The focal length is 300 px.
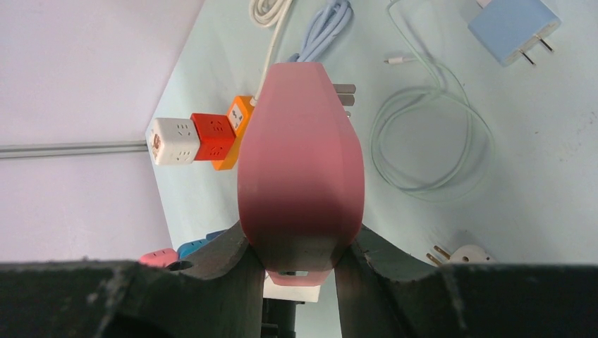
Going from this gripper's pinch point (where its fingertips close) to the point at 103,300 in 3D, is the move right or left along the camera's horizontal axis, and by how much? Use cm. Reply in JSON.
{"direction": "left", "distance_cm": 2.0}

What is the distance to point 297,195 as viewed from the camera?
8.1 cm

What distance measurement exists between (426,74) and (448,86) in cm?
2.6

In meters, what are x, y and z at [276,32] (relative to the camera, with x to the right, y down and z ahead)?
(-0.036, -0.202, 0.441)

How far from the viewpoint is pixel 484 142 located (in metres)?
0.267

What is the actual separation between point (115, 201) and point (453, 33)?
99.5 centimetres

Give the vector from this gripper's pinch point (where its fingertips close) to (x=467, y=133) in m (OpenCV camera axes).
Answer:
(0.153, -0.051, 0.126)

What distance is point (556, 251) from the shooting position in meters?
0.237

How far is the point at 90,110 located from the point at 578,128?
0.959 meters

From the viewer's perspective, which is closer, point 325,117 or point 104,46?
point 325,117

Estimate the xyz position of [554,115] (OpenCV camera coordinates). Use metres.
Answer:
(0.193, -0.042, 0.229)

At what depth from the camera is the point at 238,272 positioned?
2.99 inches

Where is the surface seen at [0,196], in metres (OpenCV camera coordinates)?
(-0.778, 0.068, 0.777)

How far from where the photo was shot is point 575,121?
0.221m

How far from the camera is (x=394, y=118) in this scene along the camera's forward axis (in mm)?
330

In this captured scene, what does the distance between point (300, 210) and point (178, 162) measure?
0.441 metres

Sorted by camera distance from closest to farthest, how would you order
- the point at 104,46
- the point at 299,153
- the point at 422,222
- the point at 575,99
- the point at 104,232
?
the point at 299,153 < the point at 575,99 < the point at 422,222 < the point at 104,46 < the point at 104,232

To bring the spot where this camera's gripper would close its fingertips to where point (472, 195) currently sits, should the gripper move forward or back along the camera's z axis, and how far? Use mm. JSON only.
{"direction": "forward", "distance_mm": 129}

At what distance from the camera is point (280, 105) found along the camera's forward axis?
0.099m

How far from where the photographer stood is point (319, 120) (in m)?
0.090

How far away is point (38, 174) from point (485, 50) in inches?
42.40

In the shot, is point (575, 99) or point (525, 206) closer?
point (575, 99)

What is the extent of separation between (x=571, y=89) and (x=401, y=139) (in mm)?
141

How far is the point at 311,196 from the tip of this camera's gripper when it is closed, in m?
0.069

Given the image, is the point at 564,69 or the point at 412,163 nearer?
the point at 564,69

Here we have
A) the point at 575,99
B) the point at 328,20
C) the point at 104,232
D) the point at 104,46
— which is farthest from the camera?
the point at 104,232

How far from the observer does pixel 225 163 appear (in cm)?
55.9
